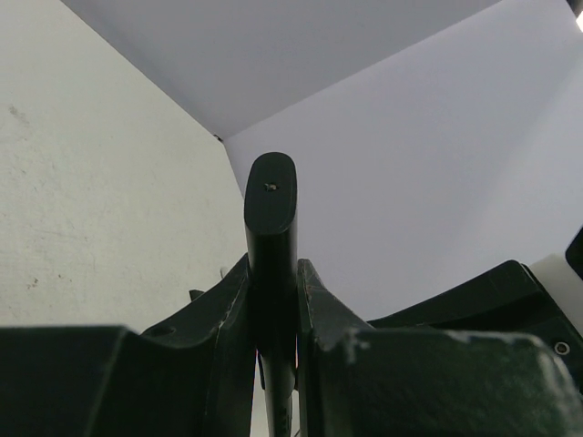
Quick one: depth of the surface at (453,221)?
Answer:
Approx. 82.5 cm.
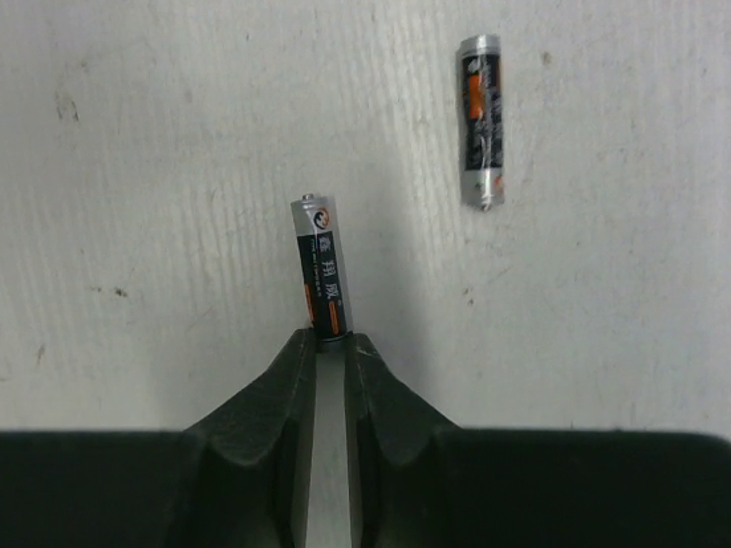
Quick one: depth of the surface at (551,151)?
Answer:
Approx. 14.3 cm.
